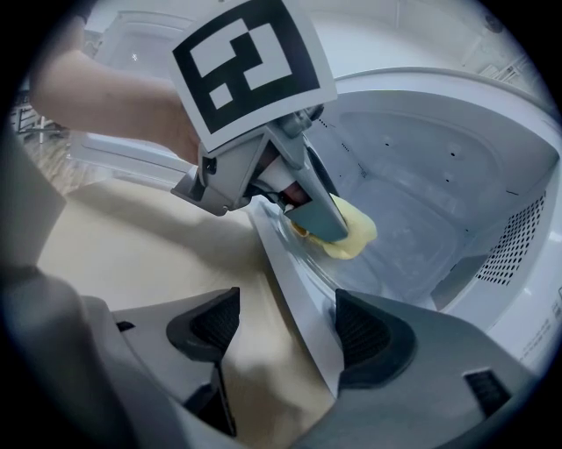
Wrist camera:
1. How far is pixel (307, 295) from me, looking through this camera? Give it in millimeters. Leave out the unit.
102
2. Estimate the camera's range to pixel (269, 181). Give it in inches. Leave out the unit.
4.2
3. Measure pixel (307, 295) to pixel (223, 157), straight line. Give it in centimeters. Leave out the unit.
12.5
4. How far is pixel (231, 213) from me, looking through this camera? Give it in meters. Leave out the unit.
0.233
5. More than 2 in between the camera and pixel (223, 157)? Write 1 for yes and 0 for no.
1
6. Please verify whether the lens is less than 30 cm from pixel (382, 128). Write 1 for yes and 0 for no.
1
